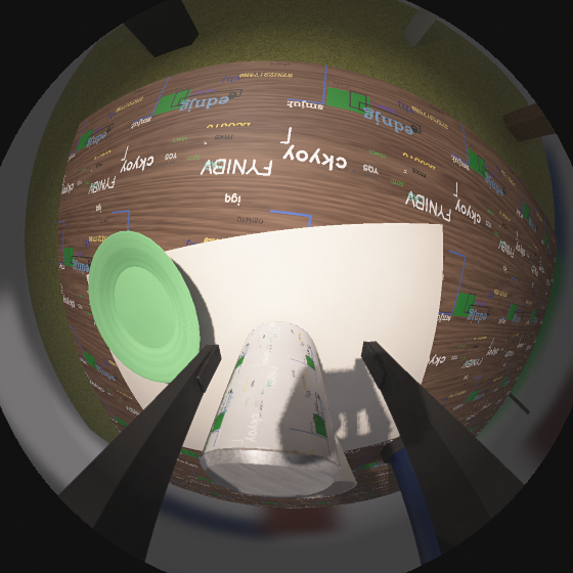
[INFO] range the can at column 273, row 420 to the spot at column 482, row 270: 27.5 cm
[INFO] distant one of the plate at column 142, row 307, the can at column 273, row 420: The plate
[INFO] measured depth of the spot at column 459, row 247: 14.6 cm
[INFO] nearer to lens (the spot at column 254, row 205 / the spot at column 127, row 341): The spot at column 254, row 205
[INFO] Euclidean distance the spot at column 459, row 247 to the plate at column 142, row 307: 34.3 cm
[INFO] straight-line distance the spot at column 482, row 207 to the spot at column 254, row 205: 26.6 cm
